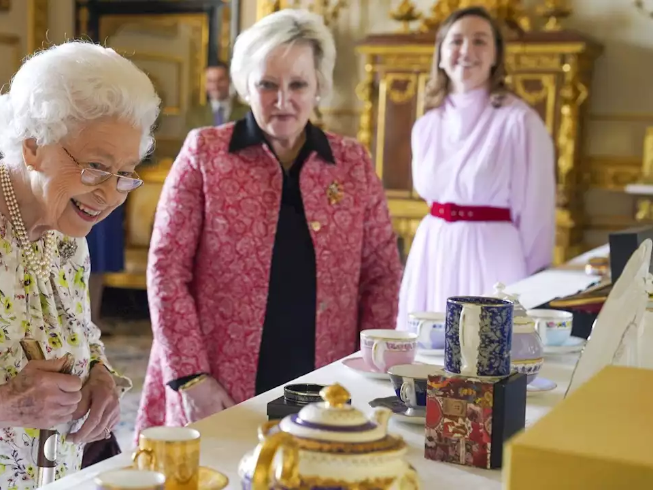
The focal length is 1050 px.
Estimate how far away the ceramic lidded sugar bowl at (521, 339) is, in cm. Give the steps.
Endpoints: (502, 283), (527, 382)
True size: about 18.1 cm
Apparent size = sqrt((527 - 502)^2 + (382 - 283)^2) = 102 px
Depth = focal length * true size / apparent size = 1050 * 18.1 / 102 = 186.3 cm
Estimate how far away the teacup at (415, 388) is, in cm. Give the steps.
Endpoints: (387, 372), (443, 372)
True size: about 8.6 cm
Apparent size = 443 - 387 = 56 px
Depth = focal length * true size / apparent size = 1050 * 8.6 / 56 = 161.2 cm
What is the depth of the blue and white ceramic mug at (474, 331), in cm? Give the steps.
Endpoints: (478, 296), (478, 376)
True size: about 10.8 cm
Apparent size = 376 - 296 = 80 px
Depth = focal length * true size / apparent size = 1050 * 10.8 / 80 = 141.8 cm
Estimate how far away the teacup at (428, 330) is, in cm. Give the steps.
Endpoints: (427, 311), (427, 349)
True size: about 7.7 cm
Apparent size = 349 - 311 = 38 px
Depth = focal length * true size / apparent size = 1050 * 7.7 / 38 = 212.8 cm
